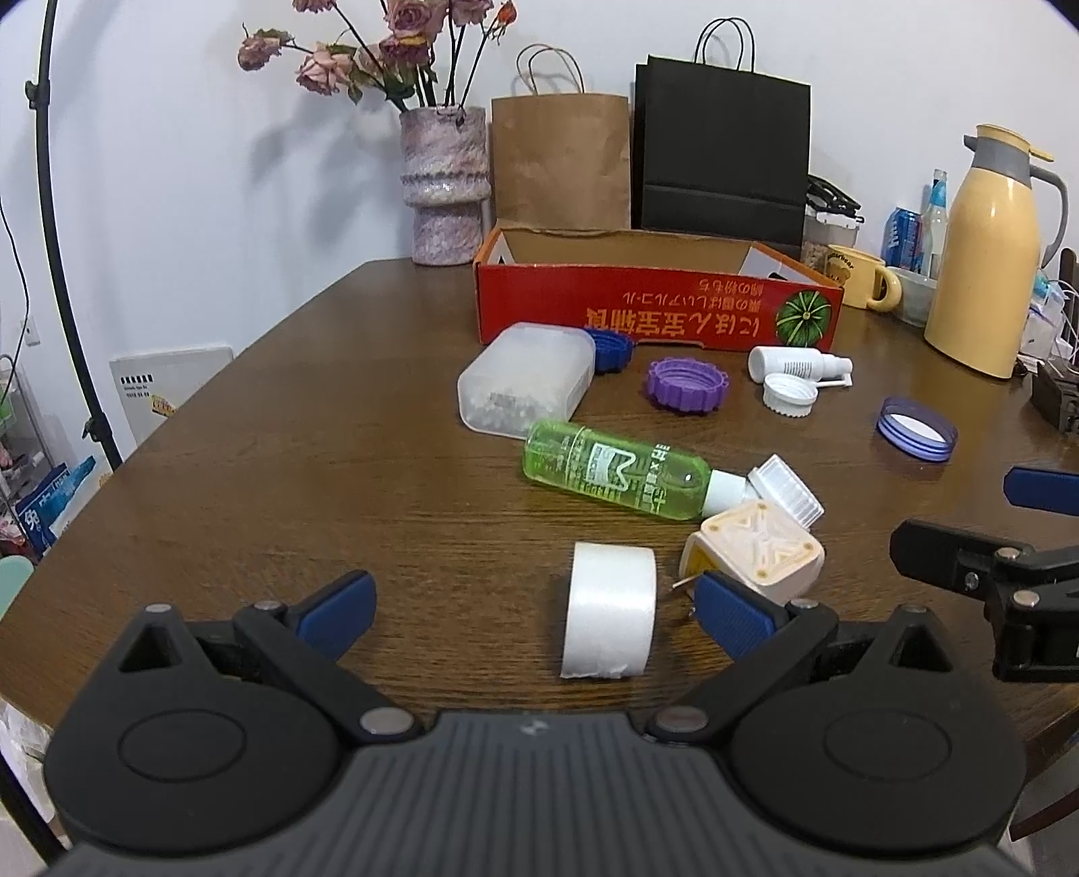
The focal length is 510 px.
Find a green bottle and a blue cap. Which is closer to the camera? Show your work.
Green bottle: pixel (618, 469), depth ≈ 22.7 cm
Blue cap: pixel (614, 351), depth ≈ 36.0 cm
Compare the depths: 22.7 < 36.0
Closer to the camera: green bottle
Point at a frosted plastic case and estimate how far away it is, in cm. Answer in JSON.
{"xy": [527, 388], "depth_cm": 28.0}
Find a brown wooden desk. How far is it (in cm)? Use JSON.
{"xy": [324, 419], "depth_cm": 31.9}
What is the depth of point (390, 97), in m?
0.554
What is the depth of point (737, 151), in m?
0.588
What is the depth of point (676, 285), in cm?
38.6
